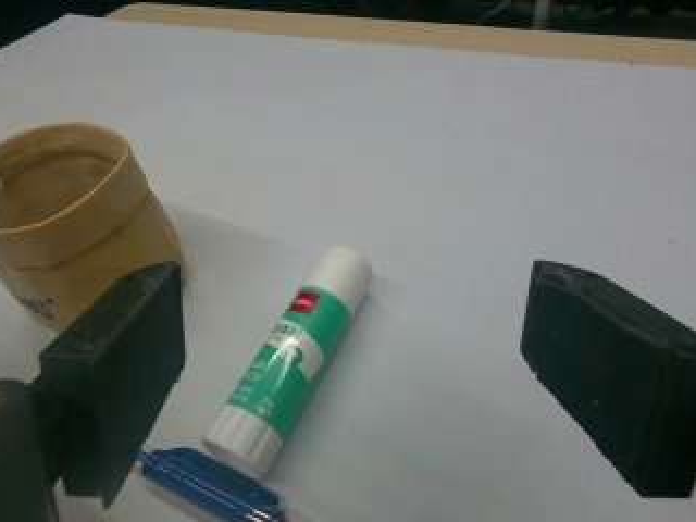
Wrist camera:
Q: At what distance from the camera does pixel x=399, y=81 appear?
A) 74.5 cm
B) 34.7 cm
C) 50.8 cm
D) 23.7 cm
A: B
Q: Depth check: is pixel x=590, y=425 in front of pixel x=560, y=409 from the camera's point of view?
A) Yes
B) No
A: A
Q: Which object lies further away from the lens, pixel x=194, y=359 or pixel x=218, y=44?
A) pixel x=218, y=44
B) pixel x=194, y=359
A: A
Q: camera to pixel x=75, y=470 distance pls
A) 6.5 cm
B) 3.4 cm
C) 12.4 cm
D) 23.7 cm
A: A
Q: Estimate, in the real 3D scene, the distance from pixel x=218, y=44 to pixel x=560, y=409.
A) 41.1 cm
B) 84.9 cm
A: A
